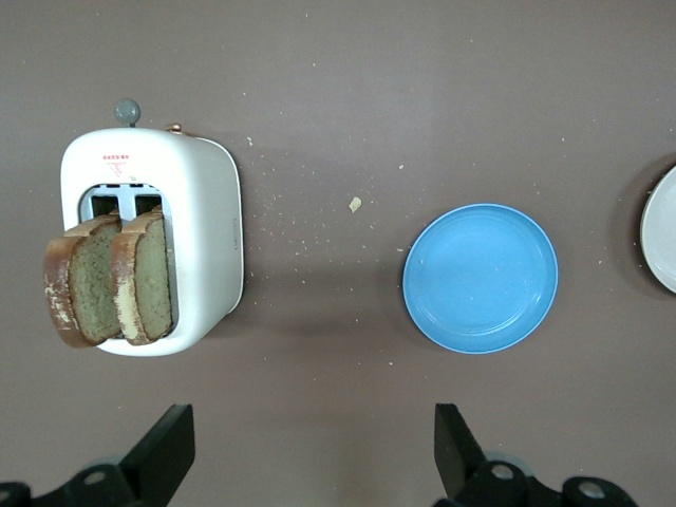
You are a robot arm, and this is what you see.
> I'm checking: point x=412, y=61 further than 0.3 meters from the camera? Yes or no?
Yes
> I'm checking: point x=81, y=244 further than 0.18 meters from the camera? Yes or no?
Yes
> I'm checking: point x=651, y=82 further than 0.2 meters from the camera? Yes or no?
Yes
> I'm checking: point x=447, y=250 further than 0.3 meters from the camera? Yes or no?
Yes
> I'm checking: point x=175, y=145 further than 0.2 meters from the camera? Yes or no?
Yes
